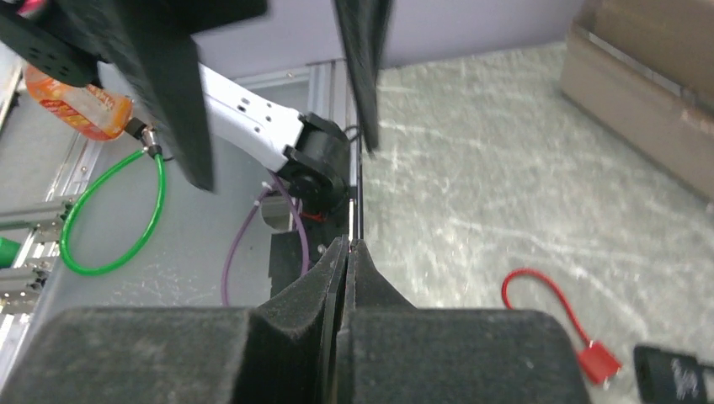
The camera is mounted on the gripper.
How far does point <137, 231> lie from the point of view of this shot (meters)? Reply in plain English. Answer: The camera sees point <137, 231> at a depth of 0.582 m.
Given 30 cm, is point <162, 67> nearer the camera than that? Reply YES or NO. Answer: YES
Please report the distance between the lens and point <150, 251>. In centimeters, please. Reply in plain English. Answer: The distance from the camera to point <150, 251> is 56.1 cm.
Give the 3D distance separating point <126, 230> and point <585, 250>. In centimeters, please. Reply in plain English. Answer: The direct distance between point <126, 230> and point <585, 250> works out to 67.5 cm.
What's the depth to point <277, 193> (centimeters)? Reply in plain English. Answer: From the lens, point <277, 193> is about 55.8 cm away.
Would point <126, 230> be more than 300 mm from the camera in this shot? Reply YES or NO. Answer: YES
